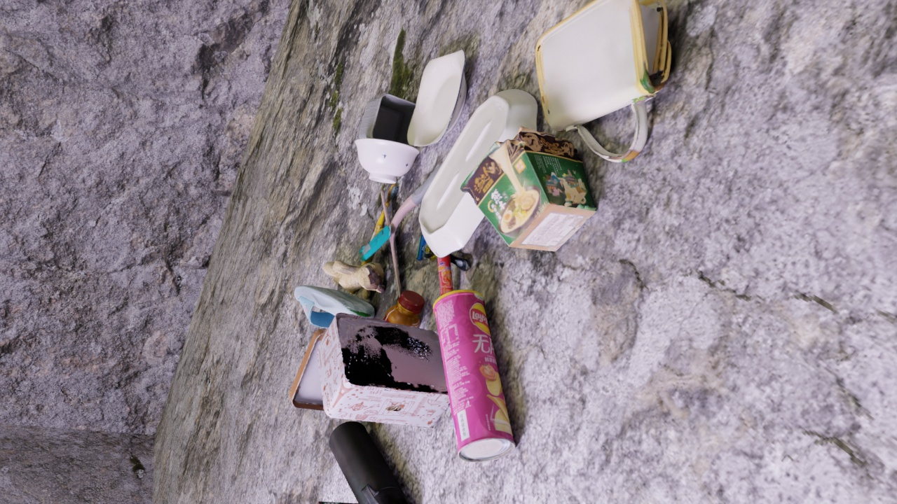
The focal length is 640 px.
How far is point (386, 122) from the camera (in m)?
1.19
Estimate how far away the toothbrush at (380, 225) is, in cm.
125.7
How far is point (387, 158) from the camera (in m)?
1.14
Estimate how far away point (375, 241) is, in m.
1.18
